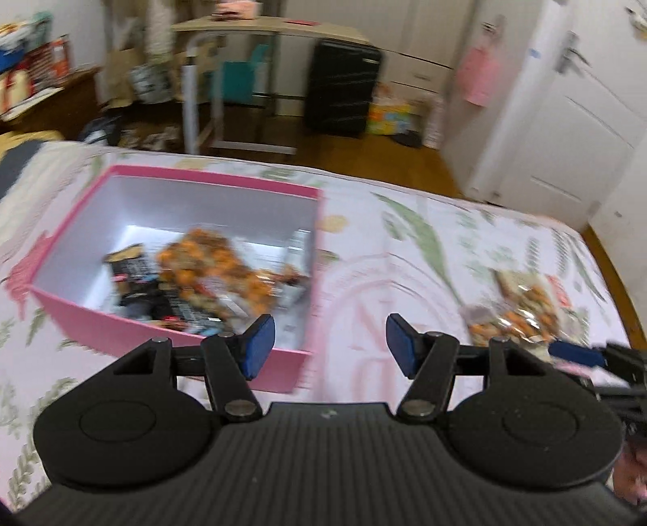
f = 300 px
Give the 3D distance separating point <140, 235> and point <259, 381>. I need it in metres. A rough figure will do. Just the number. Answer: 0.28
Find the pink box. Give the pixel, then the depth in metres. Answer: <121, 328>, 0.19 metres
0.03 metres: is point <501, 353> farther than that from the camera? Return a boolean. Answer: true
